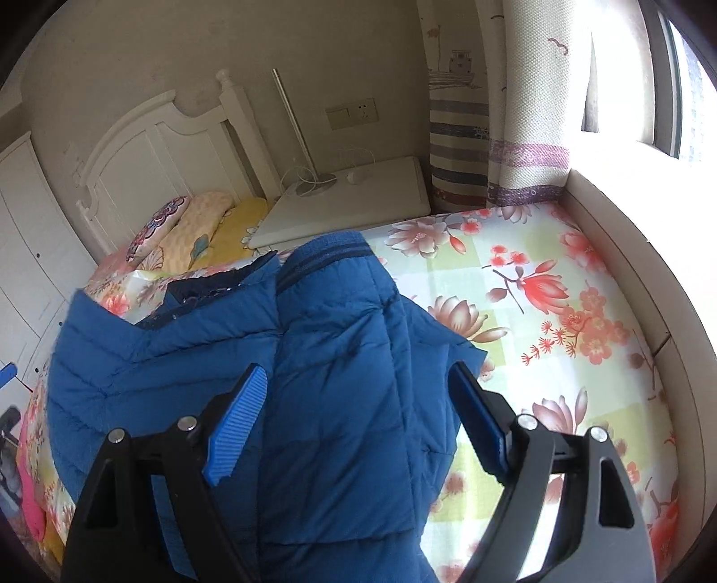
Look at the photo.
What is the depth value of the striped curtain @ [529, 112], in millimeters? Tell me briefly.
About 188 mm.
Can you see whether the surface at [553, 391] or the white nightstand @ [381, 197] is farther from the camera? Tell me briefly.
the white nightstand @ [381, 197]
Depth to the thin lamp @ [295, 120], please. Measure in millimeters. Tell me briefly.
The depth is 799 mm.
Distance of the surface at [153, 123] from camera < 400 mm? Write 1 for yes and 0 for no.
0
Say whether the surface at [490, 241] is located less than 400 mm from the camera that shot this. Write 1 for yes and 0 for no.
1
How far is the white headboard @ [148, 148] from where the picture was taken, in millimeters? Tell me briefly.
I'd estimate 847 mm.
